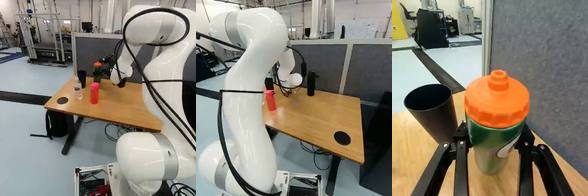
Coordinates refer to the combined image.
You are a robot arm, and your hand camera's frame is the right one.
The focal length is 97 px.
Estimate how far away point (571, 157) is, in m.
0.292
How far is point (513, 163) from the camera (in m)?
0.274
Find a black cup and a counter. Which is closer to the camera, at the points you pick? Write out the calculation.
Black cup: pixel (434, 116), depth ~ 19.5 cm
Counter: pixel (404, 147), depth ~ 28.1 cm
Compare the depths: 19.5 < 28.1
Answer: black cup
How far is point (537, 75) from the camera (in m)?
0.291
